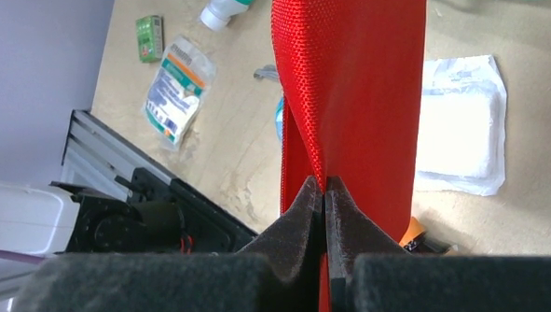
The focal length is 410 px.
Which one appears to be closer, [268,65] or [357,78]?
[357,78]

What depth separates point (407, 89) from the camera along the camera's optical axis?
0.537ft

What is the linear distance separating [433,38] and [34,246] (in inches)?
15.85

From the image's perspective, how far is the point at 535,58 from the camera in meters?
0.28

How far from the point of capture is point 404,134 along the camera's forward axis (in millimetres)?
176

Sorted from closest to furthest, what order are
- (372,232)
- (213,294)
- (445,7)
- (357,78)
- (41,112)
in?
(213,294) < (372,232) < (357,78) < (445,7) < (41,112)

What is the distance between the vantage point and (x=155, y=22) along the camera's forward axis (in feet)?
1.80

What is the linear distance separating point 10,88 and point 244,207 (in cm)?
40.1

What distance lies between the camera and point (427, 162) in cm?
32.7

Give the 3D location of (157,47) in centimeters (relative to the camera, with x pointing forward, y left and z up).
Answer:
(55.0, 15.4, 14.3)

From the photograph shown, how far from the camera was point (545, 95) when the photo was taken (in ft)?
0.91

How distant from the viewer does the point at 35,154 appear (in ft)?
2.26

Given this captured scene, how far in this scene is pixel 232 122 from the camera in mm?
483

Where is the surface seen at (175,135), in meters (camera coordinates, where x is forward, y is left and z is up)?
(0.531, 0.124, 0.026)

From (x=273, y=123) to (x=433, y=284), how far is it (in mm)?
415

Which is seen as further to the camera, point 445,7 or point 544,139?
point 445,7

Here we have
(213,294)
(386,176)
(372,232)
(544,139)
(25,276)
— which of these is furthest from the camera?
(25,276)

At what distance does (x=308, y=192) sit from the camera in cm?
12.3

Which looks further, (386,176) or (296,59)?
(386,176)

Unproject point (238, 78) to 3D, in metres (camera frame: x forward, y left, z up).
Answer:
(0.474, 0.042, 0.089)

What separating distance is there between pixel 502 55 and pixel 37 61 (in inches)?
24.46

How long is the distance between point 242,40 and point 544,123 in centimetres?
32.2
